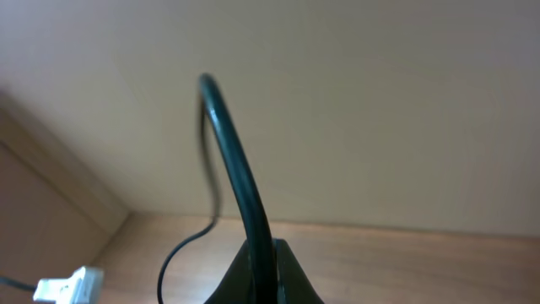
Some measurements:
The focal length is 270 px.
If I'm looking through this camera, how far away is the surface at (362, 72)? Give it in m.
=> 0.416m
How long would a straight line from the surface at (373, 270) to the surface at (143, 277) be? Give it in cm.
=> 63.9cm
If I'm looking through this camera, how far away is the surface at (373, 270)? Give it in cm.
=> 59.8cm
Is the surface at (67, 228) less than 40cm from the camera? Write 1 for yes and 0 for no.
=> 0
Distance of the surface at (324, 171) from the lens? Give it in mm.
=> 588mm
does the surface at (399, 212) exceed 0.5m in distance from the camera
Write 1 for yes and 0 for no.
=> 1
